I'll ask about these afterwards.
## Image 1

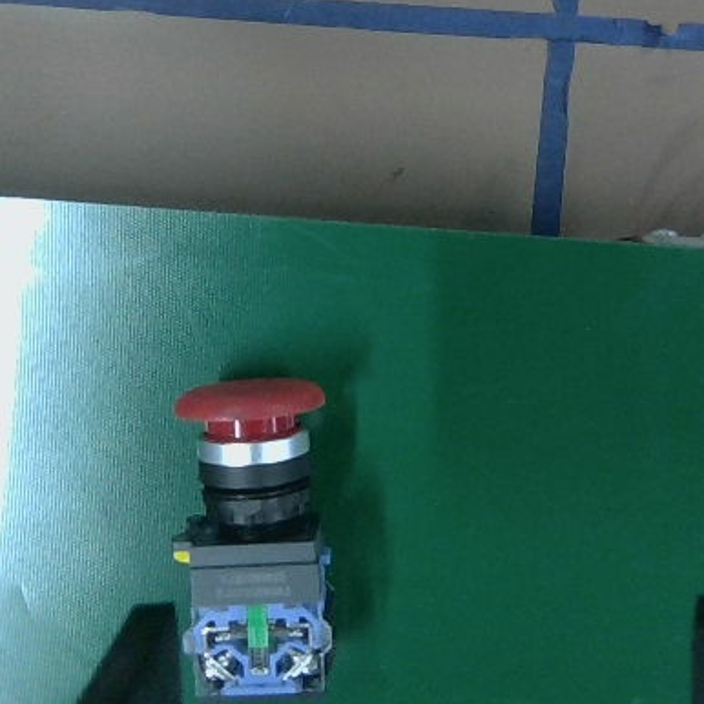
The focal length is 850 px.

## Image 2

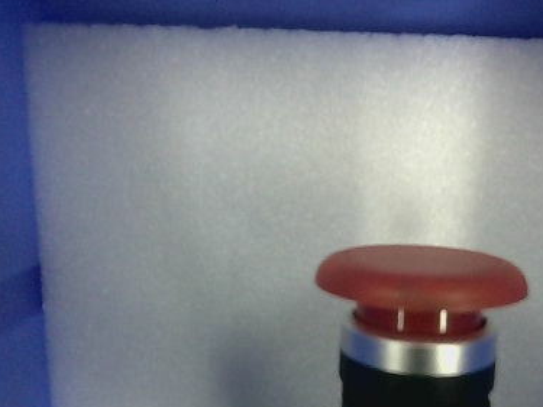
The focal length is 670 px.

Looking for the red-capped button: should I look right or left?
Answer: right
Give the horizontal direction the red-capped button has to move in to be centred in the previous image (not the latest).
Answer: right
